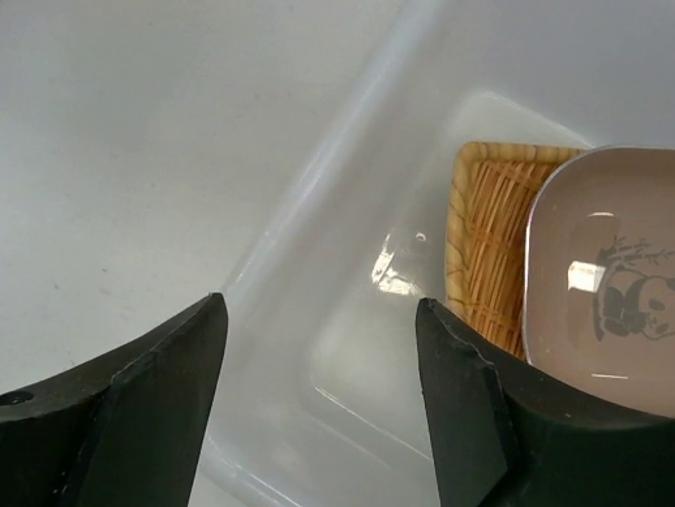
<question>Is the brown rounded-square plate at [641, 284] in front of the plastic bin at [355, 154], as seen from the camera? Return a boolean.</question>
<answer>False</answer>
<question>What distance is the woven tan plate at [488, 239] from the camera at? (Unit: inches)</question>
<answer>Approx. 10.9 in</answer>
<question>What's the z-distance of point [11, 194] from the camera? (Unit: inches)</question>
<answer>Approx. 15.0 in</answer>
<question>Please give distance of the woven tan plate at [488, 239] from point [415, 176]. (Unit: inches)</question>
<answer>Approx. 3.6 in</answer>
